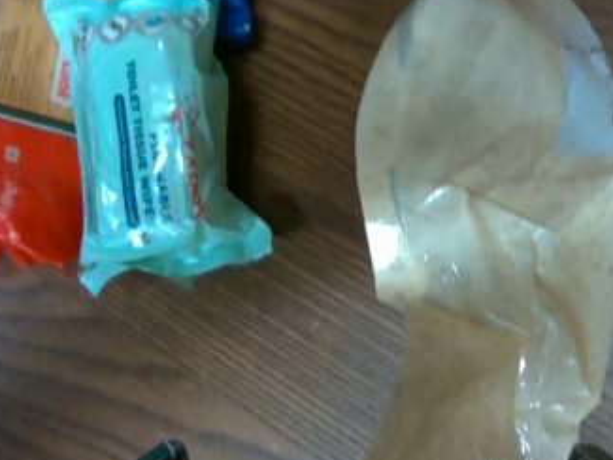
### Please tell me the depth of the spot at pixel (346, 159) as seen from the camera.
25.4 cm

### How far is the spot at pixel (470, 142) from where the picture was taken?
11.9 cm

### Report the point-to-point distance between the spot at pixel (204, 259) and the spot at pixel (595, 278).
14.8 cm

### depth of the spot at pixel (595, 278)
13.2 cm

### Report the depth value at the spot at pixel (57, 51).
26.8 cm

### Where along the depth axis is the spot at pixel (204, 259), counting from the camera?
23.8 cm

### The spot at pixel (446, 310) or the spot at pixel (206, 127), which one's closer?
the spot at pixel (446, 310)

